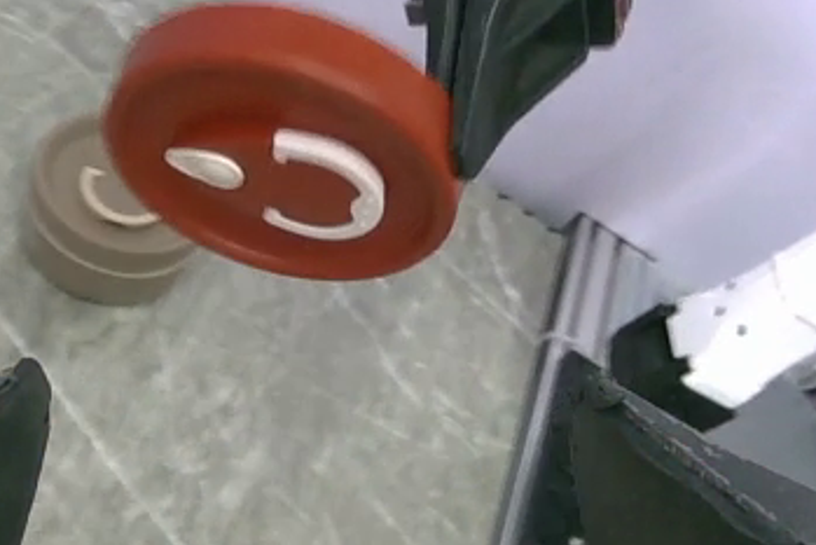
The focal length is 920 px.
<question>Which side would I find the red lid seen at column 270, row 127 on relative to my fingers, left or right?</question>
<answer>left</answer>
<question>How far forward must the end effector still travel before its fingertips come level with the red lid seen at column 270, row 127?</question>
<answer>about 4.8 inches</answer>
